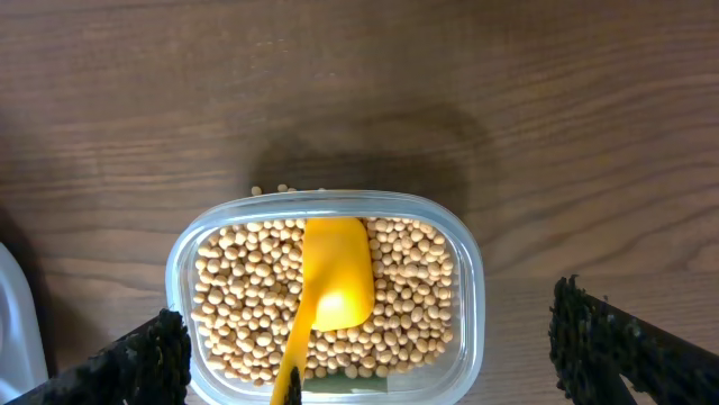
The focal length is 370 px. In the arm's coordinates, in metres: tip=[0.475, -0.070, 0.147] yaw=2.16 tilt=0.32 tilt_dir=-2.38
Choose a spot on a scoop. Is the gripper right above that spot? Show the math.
Scoop: pixel (338, 288)
Spot straight below the gripper: (367, 243)
Gap right in the image ≈ -0.013 m
Gap up in the image ≈ -0.018 m
Image right, in the arm's axes = (cos(yaw), sin(yaw)) = (cos(2.16), sin(2.16)) = (-0.556, 0.831)
Image up, in the arm's axes = (-sin(yaw), cos(yaw)) = (-0.831, -0.556)
Move = gap right · image right + gap up · image up = -0.013 · (-0.556, 0.831) + (-0.018) · (-0.831, -0.556) = (0.022, -0.001) m
Goal = tip + move = (0.475, -0.070) + (0.022, -0.001) = (0.497, -0.071) m
Distance to move = √(0.022² + (-0.001)²) = 0.022 m
Lined up (within 0.02 m)? 0.022 ≥ 0.02, so no
